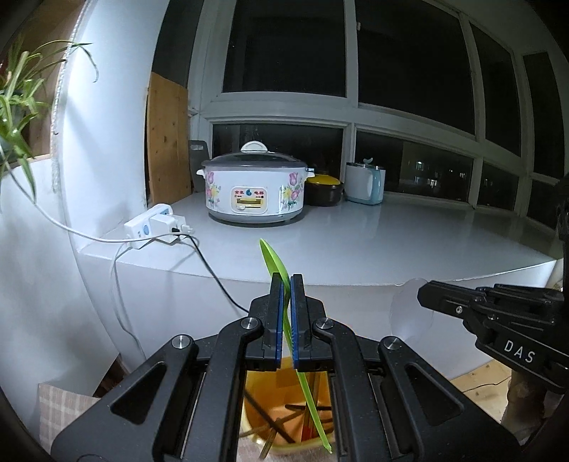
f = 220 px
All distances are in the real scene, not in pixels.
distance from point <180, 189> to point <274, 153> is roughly 17.2 inches
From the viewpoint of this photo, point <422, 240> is 18.5 inches away.
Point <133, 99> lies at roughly 16.1 inches from the camera.
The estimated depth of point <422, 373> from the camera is 1.9 inches.
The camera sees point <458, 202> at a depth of 39.9 inches.
